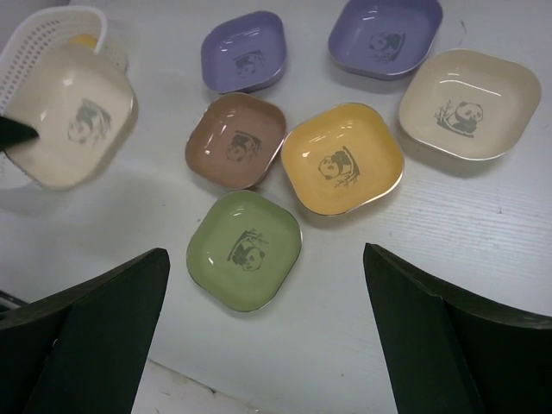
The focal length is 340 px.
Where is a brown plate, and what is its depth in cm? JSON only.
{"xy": [235, 142], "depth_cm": 53.1}
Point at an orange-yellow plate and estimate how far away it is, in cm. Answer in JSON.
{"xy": [341, 157], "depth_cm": 47.3}
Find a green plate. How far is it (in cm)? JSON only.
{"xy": [244, 249], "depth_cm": 47.2}
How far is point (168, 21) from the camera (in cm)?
65.8
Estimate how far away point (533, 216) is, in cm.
38.9
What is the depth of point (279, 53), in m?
0.546
